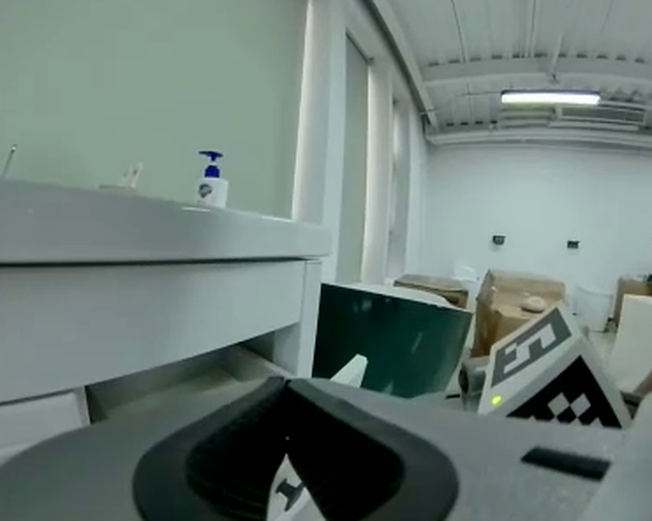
Input: What is the distance between the camera and the spot at [164, 115]?
Output: The range from the camera to the spot at [164, 115] is 0.752 m.
Input: what depth is the spot at [265, 368] at
Output: The camera sees the spot at [265, 368] at a depth of 0.390 m.
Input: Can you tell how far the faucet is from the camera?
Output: This image doesn't seem to have a faucet in it.
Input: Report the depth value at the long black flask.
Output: This photo doesn't show any long black flask.
